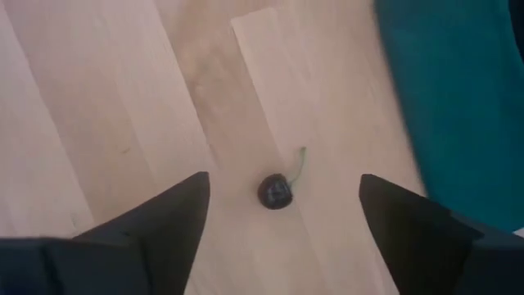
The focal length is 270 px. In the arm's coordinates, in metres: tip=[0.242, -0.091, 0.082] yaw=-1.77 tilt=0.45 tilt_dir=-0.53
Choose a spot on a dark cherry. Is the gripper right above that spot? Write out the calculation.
Dark cherry: pixel (275, 195)
Where the gripper would land: (256, 179)
Offset right in the picture ≈ 0.011 m
Offset up in the picture ≈ -0.010 m
Picture right, in the arm's axes = (cos(yaw), sin(yaw)) = (cos(-1.77), sin(-1.77)) = (-0.198, -0.980)
Picture up, in the arm's axes = (-sin(yaw), cos(yaw)) = (0.980, -0.198)
Move = offset right × picture right + offset up × picture up = 0.011 × (-0.198, -0.980) + (-0.010) × (0.980, -0.198) = (-0.012, -0.009) m
New position = tip + move = (0.242, -0.091) + (-0.012, -0.009) = (0.230, -0.100) m
Length of the move = √((-0.012)² + (-0.009)²) = 0.015 m
Lined up (within 0.02 m)? 0.015 < 0.02, so yes
